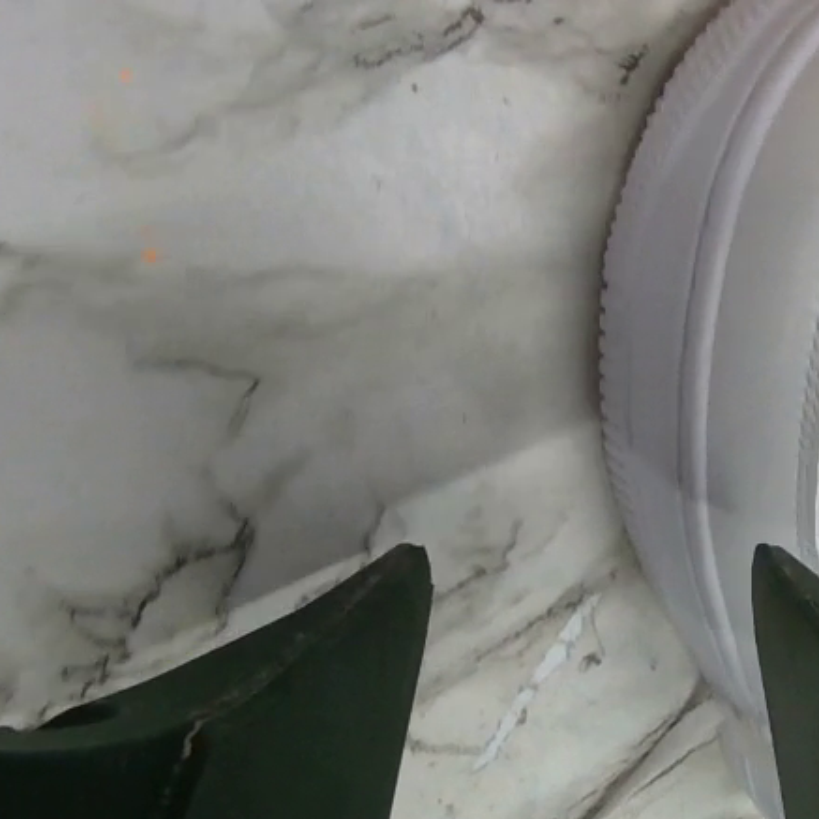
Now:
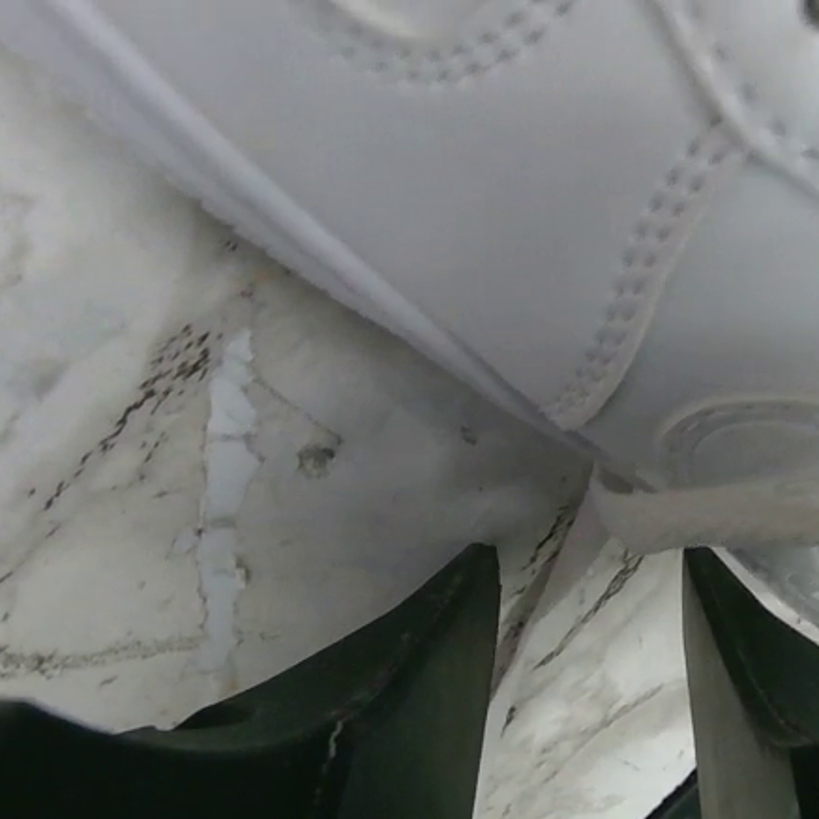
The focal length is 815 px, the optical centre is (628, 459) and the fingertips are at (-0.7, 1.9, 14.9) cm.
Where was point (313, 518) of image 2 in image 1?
[567, 694]
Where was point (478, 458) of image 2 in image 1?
[650, 679]
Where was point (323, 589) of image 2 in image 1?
[545, 735]
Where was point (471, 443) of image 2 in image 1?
[652, 669]
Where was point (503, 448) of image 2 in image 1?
[663, 676]
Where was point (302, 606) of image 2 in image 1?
[532, 743]
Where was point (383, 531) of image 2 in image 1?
[589, 710]
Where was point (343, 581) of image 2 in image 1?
[556, 734]
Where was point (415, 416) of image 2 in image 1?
[637, 649]
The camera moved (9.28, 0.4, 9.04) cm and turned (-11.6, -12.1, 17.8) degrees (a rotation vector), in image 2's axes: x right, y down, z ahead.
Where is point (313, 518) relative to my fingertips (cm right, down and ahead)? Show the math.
Match in image 1: (567, 694)
Lens distortion: small
Without the rotation = (567, 694) rotated by (11.6, 12.1, -17.8) degrees = (785, 508)
Shift in x = 785 − 313 = 472 px
Pixels from centre = 785 − 628 = 157 px
Depth = (focal length × move right − pixels from centre × move ahead) / shift = (815 × 9.28 − 157 × 9.04) / 472 = (7563.2 − 1419.28) / 472 = 6143.92 / 472 = 13.0 cm
Right of the camera = (x − centre x) × depth / focal length = (313 − 628) × 13.0 / 815 = -5.0 cm
Down from the camera = (y − centre y) × depth / focal length = (518 − 459) × 13.0 / 815 = 0.9 cm
From the fingertips = (right, down, depth) − fingertips = (-5.0, 0.9, 13.0) − (-0.7, 1.9, 14.9) = (-4.3, -1.0, -1.9) cm
Would closing now pinch that exact spot? no
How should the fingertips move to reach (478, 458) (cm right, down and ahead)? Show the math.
Match in image 1: (650, 679)
Lens distortion: small
Without the rotation = (650, 679) rotated by (11.6, 12.1, -17.8) degrees = (862, 472)
Shift in x = 862 − 478 = 384 px
Pixels from centre = 862 − 628 = 234 px
Depth = (focal length × move right − pixels from centre × move ahead) / shift = (815 × 9.28 − 234 × 9.04) / 384 = (7563.2 − 2115.36) / 384 = 5447.84 / 384 = 14.2 cm
Right of the camera = (x − centre x) × depth / focal length = (478 − 628) × 14.2 / 815 = -2.6 cm
Down from the camera = (y − centre y) × depth / focal length = (458 − 459) × 14.2 / 815 = 0.0 cm
From the fingertips = (right, down, depth) − fingertips = (-2.6, 0.0, 14.2) − (-0.7, 1.9, 14.9) = (-1.9, -1.9, -0.7) cm
Would closing now pinch that exact spot? maybe
